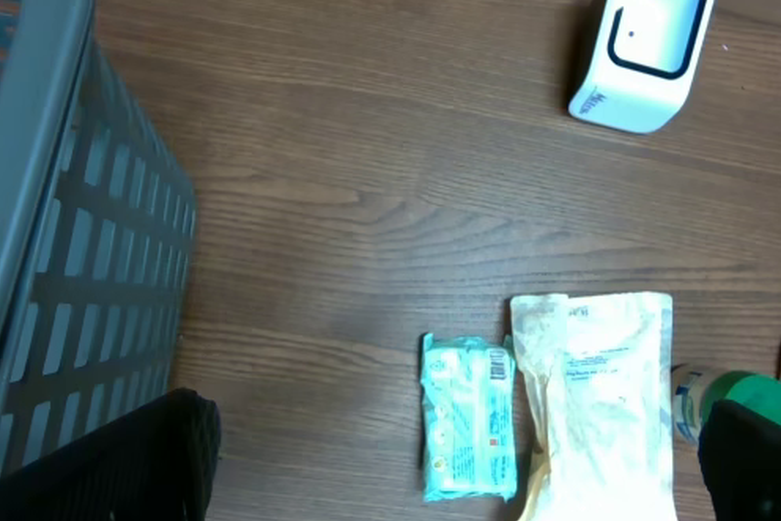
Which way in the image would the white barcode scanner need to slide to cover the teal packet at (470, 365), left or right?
left
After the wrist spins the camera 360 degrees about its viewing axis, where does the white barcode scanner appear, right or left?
right
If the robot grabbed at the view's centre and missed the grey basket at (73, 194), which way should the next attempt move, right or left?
left
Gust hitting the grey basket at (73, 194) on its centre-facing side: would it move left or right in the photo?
left
